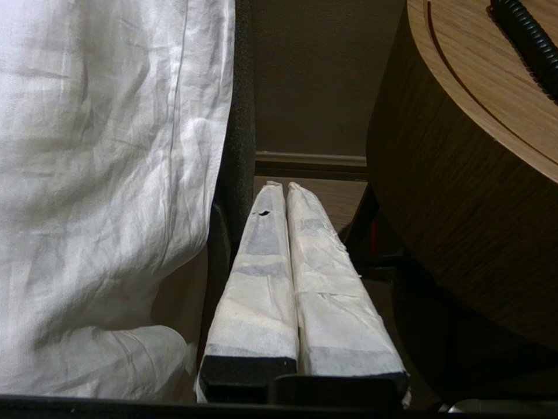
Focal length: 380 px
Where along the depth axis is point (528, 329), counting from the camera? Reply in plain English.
Depth: 0.301 m.
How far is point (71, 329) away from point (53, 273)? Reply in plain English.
The distance is about 0.027 m.
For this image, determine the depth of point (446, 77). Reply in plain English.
Looks like 0.254 m.
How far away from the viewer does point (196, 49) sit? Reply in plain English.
Its depth is about 0.236 m.
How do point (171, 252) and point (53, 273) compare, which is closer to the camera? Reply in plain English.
Point (53, 273) is closer.
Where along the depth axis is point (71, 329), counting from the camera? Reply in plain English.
The depth is 0.159 m.
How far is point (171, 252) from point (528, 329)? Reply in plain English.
Approximately 0.273 m.
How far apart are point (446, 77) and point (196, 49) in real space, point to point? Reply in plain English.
About 0.161 m apart.
